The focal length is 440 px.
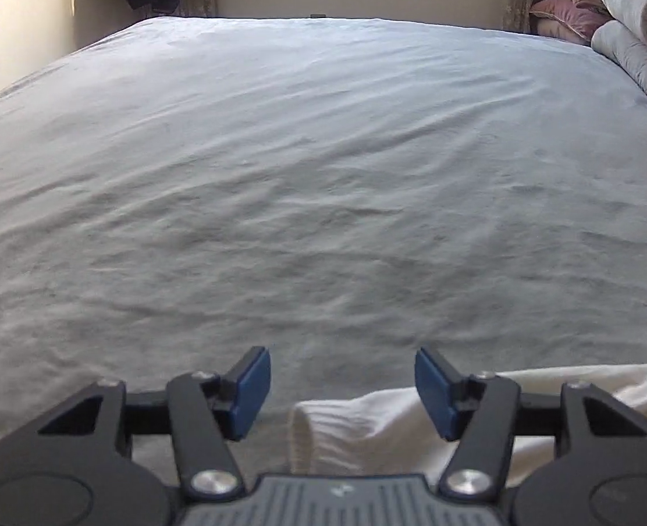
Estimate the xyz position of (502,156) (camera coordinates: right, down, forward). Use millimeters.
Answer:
(179, -107, 401)

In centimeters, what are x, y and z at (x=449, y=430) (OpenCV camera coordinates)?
(3.1, 4.2, 9.9)

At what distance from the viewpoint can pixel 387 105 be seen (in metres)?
0.512

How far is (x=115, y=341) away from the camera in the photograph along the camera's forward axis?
0.220 metres

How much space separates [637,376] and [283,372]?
7.24 inches

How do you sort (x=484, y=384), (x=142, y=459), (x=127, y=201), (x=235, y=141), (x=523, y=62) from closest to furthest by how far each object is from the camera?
(x=484, y=384) → (x=142, y=459) → (x=127, y=201) → (x=235, y=141) → (x=523, y=62)

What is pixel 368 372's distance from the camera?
0.676 feet

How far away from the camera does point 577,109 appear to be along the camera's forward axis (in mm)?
553

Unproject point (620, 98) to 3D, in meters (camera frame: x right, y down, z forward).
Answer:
(0.552, -0.307, 0.630)

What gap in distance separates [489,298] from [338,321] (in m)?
0.091

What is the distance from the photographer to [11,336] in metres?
0.218

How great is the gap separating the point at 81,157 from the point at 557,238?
47.5cm

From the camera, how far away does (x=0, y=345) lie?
0.212 metres

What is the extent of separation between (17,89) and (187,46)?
43.7 centimetres

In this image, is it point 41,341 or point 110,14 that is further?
point 110,14

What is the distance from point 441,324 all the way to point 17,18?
202.1cm

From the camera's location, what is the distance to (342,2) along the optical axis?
6.737ft

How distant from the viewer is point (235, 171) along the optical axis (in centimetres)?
37.4

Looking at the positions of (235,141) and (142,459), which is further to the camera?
(235,141)

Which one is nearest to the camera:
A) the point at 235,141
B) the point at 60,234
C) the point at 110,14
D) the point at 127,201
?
the point at 60,234

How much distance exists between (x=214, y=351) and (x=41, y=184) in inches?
12.22

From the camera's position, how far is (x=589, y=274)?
257mm
